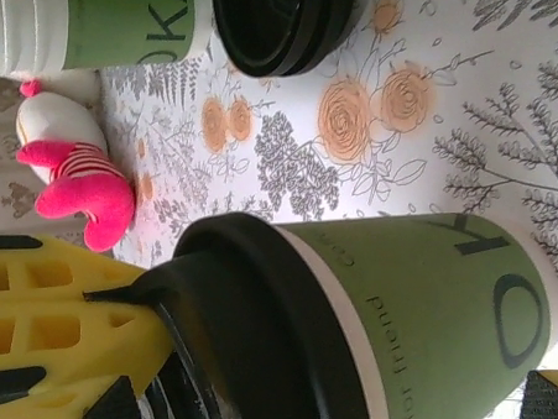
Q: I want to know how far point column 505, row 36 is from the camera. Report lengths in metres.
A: The distance between the lens and point column 505, row 36 is 0.160 metres.
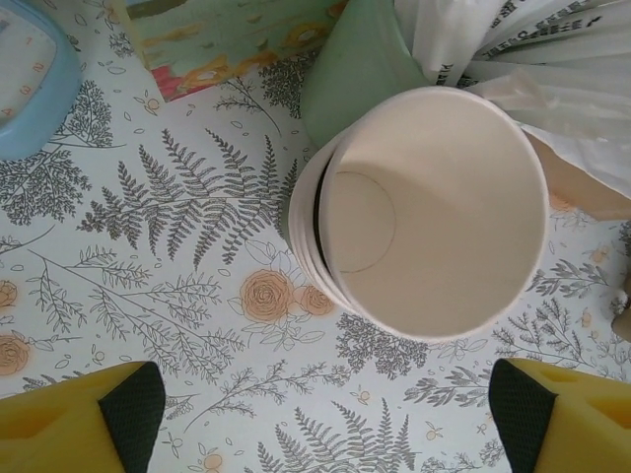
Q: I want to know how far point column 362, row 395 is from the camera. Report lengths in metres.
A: The distance between the lens and point column 362, row 395 is 0.313 metres.
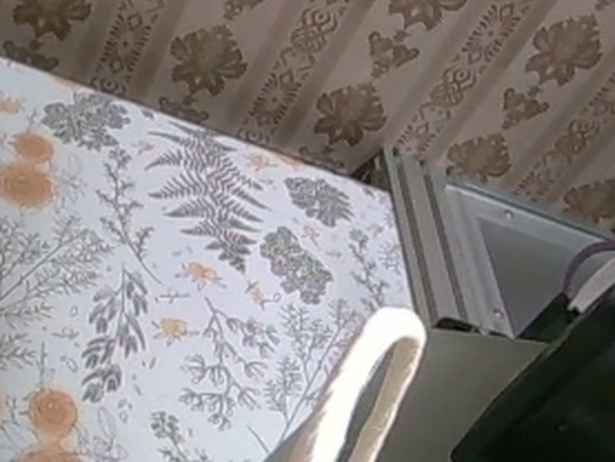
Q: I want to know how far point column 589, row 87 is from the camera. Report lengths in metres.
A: The distance between the lens and point column 589, row 87 is 0.799 metres.
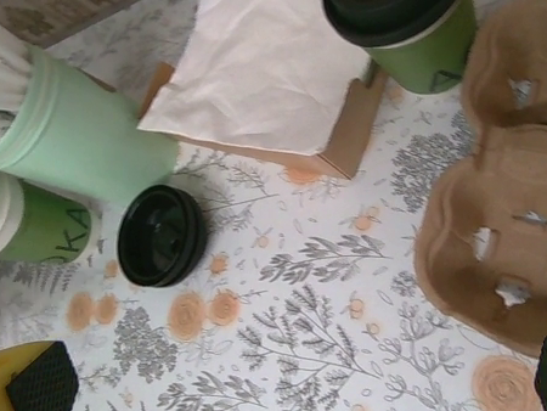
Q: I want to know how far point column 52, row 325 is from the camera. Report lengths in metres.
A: The distance between the lens and point column 52, row 325 is 0.525 metres.
